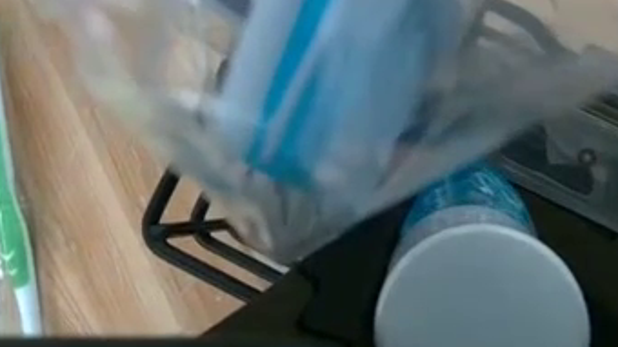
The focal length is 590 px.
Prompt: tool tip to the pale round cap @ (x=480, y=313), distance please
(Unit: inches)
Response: Measured from the fingertips, the pale round cap @ (x=480, y=313) is 1.8 inches away.

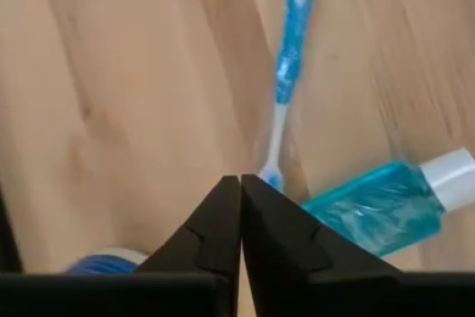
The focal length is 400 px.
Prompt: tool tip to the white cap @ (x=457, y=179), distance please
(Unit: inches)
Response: Measured from the fingertips, the white cap @ (x=457, y=179) is 4.4 inches away.

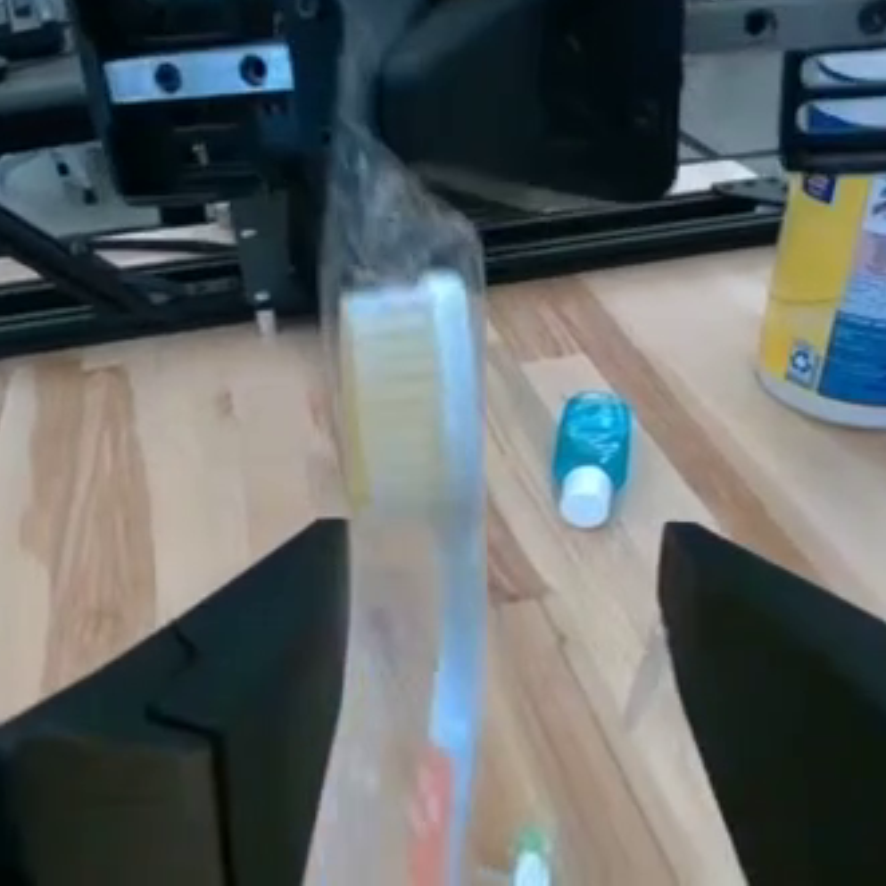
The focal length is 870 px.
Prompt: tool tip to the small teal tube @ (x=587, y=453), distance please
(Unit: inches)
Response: Measured from the fingertips, the small teal tube @ (x=587, y=453) is 13.1 inches away.

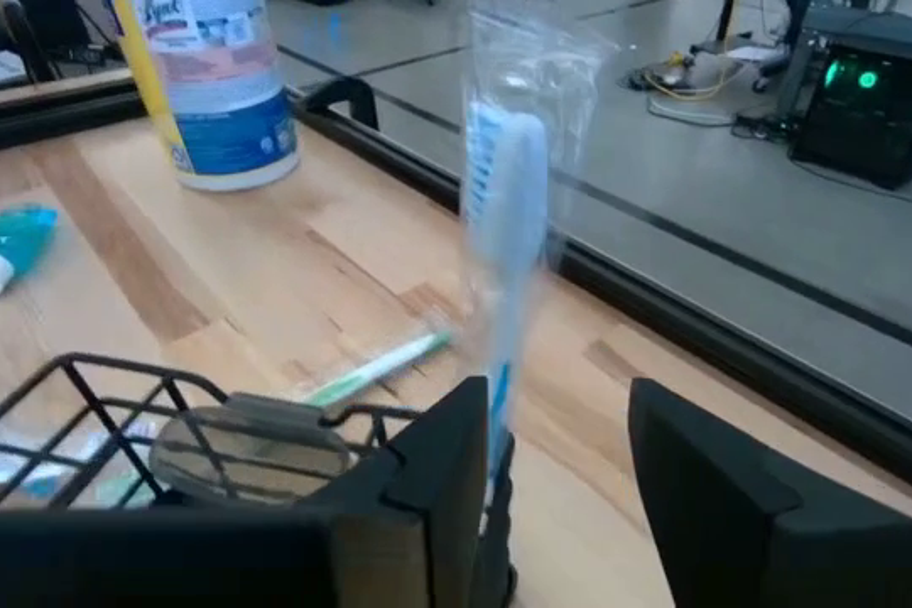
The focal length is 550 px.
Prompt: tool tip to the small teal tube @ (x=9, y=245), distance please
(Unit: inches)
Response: Measured from the fingertips, the small teal tube @ (x=9, y=245) is 17.4 inches away.

